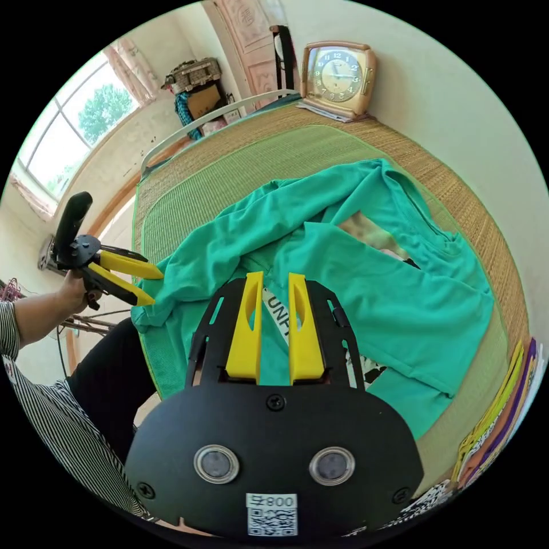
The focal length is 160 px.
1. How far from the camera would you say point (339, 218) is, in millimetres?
Approx. 241 mm
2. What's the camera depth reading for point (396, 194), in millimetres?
Approx. 234 mm
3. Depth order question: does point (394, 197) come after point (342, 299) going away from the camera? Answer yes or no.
Yes
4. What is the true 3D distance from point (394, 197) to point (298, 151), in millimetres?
Approx. 262 mm
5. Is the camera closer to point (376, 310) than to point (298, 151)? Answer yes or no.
Yes
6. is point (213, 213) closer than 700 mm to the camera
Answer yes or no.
Yes
